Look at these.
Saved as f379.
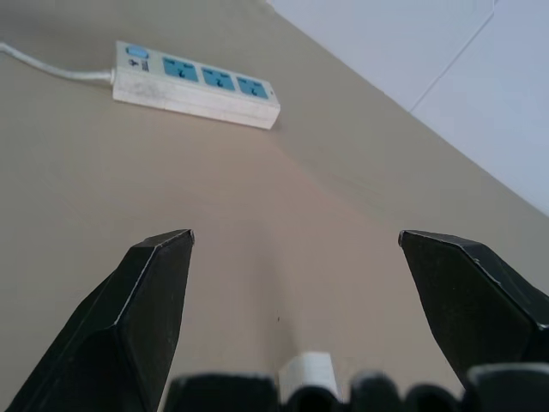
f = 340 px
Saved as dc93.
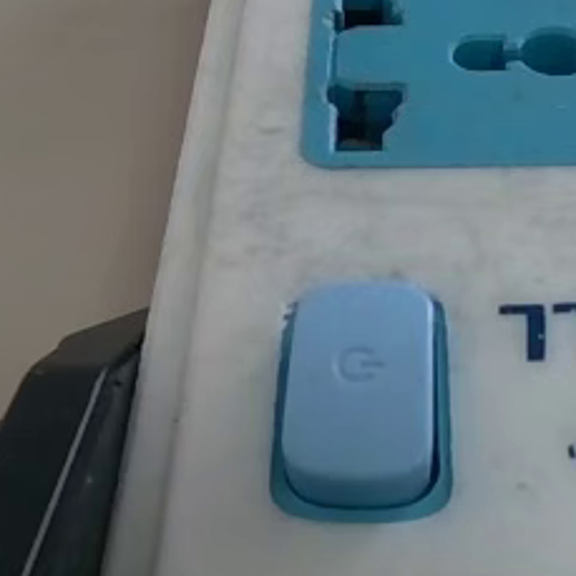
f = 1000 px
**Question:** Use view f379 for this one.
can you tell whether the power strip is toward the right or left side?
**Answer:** left

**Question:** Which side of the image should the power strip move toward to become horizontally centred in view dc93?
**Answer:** left

